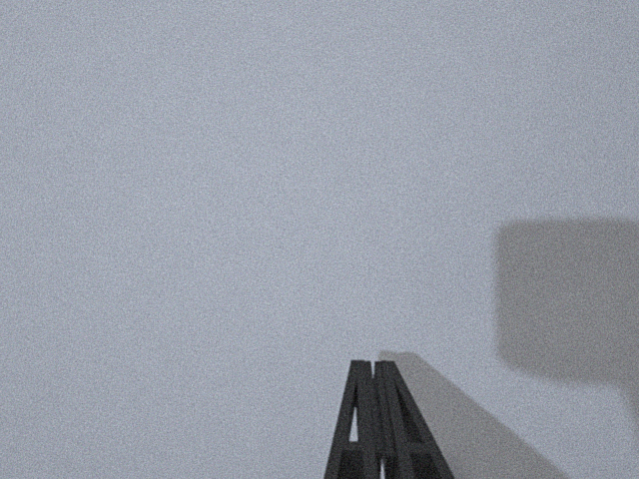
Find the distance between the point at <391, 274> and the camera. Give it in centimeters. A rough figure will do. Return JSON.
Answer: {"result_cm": 13}
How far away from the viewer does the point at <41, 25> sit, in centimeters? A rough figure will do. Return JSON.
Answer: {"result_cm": 15}
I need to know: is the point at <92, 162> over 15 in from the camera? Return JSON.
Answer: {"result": false}
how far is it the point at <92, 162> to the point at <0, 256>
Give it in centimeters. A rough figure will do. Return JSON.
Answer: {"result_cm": 6}
